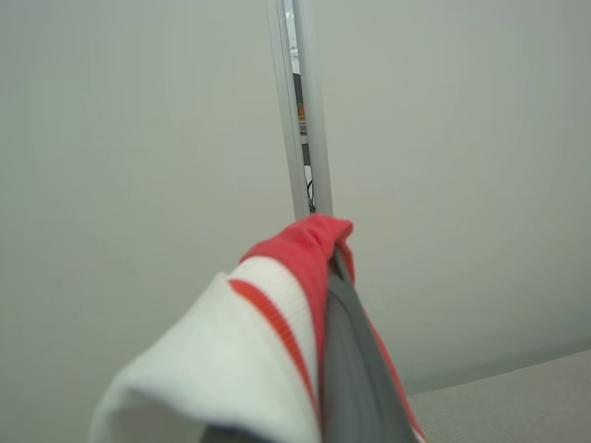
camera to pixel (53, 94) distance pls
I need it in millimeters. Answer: About 490 mm from the camera.
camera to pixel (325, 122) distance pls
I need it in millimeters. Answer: About 547 mm from the camera.
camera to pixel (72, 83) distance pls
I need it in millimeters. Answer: About 490 mm from the camera.
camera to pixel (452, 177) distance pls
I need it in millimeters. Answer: About 594 mm from the camera.
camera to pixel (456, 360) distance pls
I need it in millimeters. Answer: About 732 mm from the camera.
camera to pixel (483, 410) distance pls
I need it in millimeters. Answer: About 378 mm from the camera.
